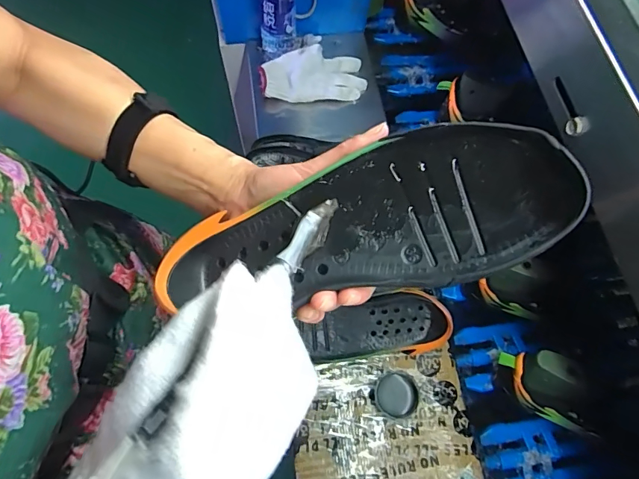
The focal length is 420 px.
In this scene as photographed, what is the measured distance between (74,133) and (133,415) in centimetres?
24.4

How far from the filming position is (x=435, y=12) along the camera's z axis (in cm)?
79.1

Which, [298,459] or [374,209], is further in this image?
[298,459]

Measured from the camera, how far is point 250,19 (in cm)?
76.8

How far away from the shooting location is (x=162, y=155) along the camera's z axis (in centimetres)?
32.3

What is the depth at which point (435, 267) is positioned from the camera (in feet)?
0.837

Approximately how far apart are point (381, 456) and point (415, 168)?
1.436 ft

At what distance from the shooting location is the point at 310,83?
739mm

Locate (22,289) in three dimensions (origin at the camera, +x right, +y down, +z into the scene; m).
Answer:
(-0.148, 0.025, 0.207)

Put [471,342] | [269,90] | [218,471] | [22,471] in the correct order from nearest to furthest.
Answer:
[218,471], [22,471], [471,342], [269,90]

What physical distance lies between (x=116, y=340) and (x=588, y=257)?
28.14 inches

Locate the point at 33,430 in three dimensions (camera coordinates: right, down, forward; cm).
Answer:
(-15.1, 10.1, 22.0)

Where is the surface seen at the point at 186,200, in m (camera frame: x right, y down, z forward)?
(-0.106, -0.031, 0.334)

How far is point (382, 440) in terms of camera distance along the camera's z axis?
55.6cm

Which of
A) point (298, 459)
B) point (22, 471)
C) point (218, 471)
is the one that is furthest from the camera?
point (298, 459)

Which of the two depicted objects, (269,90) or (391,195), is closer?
(391,195)

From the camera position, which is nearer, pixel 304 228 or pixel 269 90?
pixel 304 228

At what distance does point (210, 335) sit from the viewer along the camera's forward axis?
192mm

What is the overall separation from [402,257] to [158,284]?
158 mm

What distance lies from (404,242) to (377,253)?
18 millimetres

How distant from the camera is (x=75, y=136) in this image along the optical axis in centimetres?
33.6

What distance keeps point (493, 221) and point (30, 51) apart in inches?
13.70

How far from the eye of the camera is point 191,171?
31.9cm
